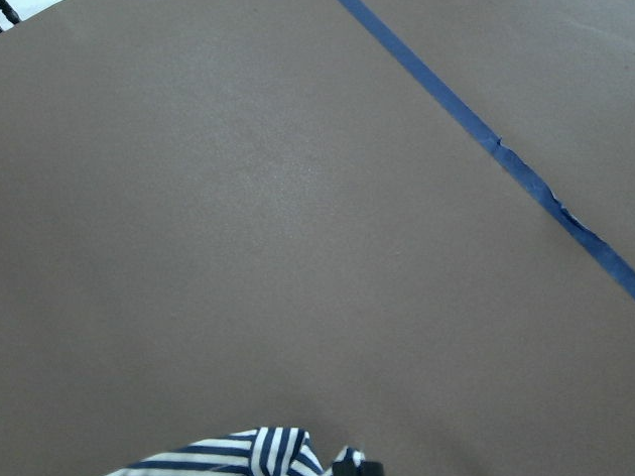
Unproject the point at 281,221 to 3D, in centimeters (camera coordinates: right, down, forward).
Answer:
(-1.7, -0.8, 22.7)

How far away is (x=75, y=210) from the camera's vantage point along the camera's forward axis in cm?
23.2

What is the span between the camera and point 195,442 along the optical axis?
0.194 m

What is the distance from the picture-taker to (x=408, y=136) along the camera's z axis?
241 millimetres

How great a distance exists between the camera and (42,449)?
195 millimetres

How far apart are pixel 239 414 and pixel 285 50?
19.1 centimetres

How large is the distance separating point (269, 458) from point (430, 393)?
0.072 meters

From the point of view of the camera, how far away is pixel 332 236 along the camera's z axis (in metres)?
0.224

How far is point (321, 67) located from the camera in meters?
0.257

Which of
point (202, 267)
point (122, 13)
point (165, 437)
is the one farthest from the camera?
point (122, 13)

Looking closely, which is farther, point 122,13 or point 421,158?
point 122,13

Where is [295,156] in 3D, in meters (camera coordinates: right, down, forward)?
(-0.011, -0.042, 0.239)

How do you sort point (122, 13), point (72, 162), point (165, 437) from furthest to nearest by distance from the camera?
point (122, 13) > point (72, 162) > point (165, 437)

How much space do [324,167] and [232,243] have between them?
60 millimetres

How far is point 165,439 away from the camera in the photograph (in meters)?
0.195

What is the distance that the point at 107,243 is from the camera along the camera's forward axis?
0.226m

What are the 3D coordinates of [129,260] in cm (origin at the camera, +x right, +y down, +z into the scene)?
(-9.0, 1.1, 22.2)

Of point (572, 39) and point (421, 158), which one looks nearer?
point (421, 158)

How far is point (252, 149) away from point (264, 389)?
118 millimetres

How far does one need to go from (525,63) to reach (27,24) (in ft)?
0.938

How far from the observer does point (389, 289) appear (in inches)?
8.44

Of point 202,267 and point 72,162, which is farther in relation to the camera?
point 72,162

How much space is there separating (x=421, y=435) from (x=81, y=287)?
0.547 feet
